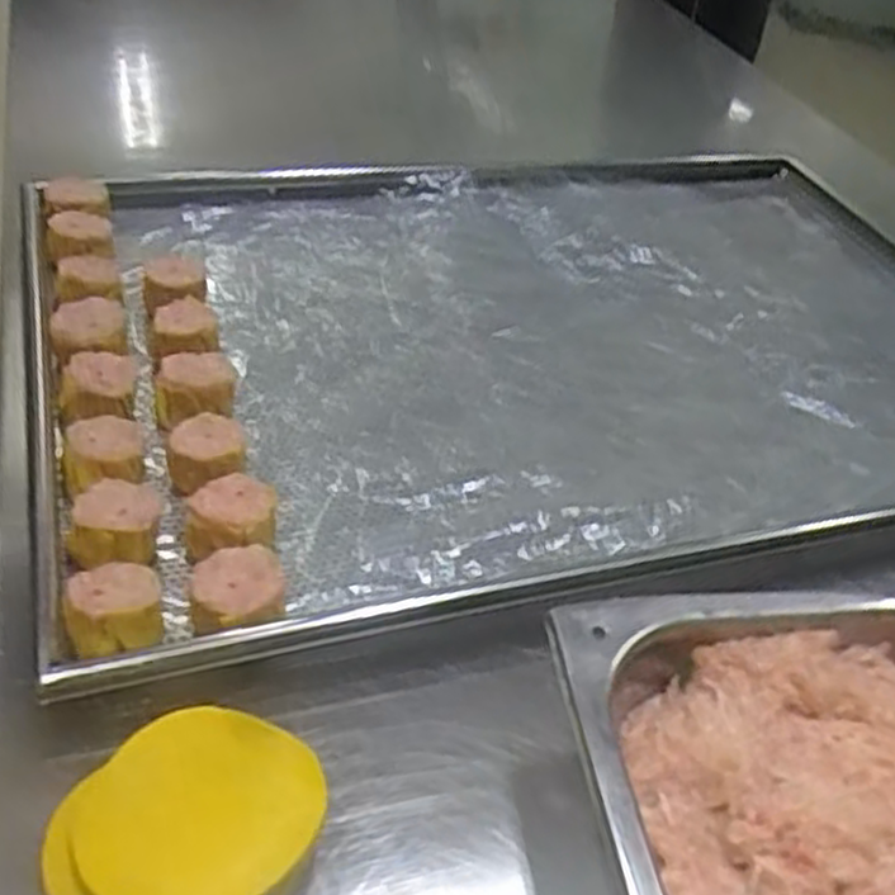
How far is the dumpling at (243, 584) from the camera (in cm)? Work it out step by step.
Edges: (188, 589), (285, 589)
Real size ≈ 4.1 cm
Size in pixels = 285 - 188 = 97 px
Focal length ≈ 990 px
Distance from the camera = focal length · real size / size in pixels = 990 · 4.1 / 97 = 41.8 cm
